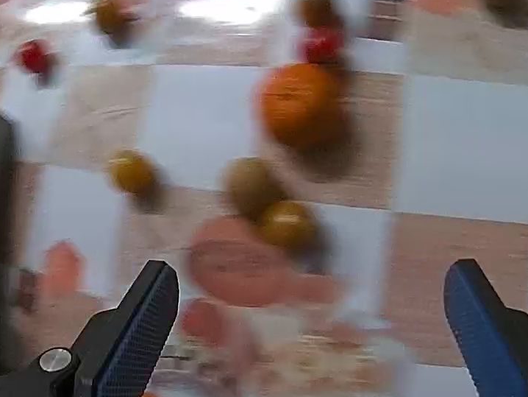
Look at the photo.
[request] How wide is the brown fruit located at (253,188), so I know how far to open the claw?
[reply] 2.1cm
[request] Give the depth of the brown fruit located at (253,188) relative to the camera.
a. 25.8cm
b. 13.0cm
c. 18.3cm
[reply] c
